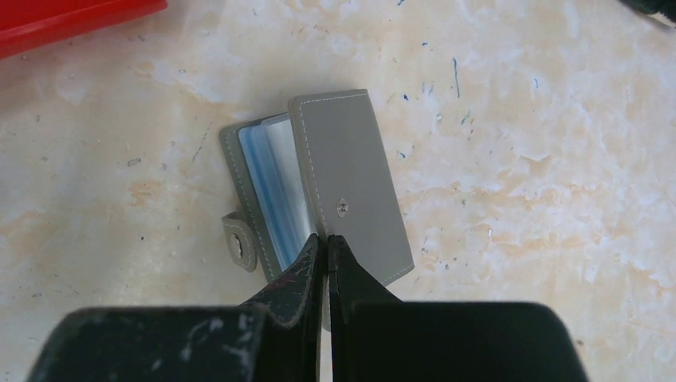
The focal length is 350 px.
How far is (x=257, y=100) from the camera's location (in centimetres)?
17.8

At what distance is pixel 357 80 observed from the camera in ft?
0.638

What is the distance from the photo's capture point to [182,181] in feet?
0.552

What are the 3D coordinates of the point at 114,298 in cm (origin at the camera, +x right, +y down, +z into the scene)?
(-10.6, 5.0, 16.1)

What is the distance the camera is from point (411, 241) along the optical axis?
0.692 ft

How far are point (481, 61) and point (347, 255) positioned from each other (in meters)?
0.174

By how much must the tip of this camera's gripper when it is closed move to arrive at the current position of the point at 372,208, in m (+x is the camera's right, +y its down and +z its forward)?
(0.021, -0.013, 0.022)

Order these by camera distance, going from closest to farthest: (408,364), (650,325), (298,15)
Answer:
1. (408,364)
2. (298,15)
3. (650,325)

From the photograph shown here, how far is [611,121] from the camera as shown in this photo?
262 mm

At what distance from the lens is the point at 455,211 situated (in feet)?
0.721

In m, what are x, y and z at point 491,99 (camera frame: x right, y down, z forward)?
(0.100, -0.061, 0.225)

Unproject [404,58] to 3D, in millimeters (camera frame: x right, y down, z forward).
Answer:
(39, -80, 203)

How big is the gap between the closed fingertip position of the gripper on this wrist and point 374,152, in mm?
56

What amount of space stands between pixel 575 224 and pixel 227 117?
0.831 ft

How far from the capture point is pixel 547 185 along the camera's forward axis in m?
0.244

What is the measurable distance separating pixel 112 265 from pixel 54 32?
10.0cm

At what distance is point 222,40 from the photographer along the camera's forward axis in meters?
0.171

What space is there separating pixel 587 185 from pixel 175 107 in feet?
0.931

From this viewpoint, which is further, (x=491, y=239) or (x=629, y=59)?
(x=629, y=59)

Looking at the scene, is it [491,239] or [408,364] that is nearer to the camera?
[408,364]

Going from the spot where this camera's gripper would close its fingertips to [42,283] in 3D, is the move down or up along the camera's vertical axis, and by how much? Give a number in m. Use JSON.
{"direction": "down", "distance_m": 0.020}

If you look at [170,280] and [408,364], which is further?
[170,280]

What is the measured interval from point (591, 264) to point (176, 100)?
1.003ft

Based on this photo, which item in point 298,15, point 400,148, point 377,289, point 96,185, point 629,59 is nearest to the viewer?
point 377,289

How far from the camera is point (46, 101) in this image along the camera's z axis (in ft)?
0.490

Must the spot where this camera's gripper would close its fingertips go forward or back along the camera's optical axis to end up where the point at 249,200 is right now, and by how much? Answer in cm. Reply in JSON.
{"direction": "forward", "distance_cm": 2.1}

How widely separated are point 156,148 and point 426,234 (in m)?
0.157
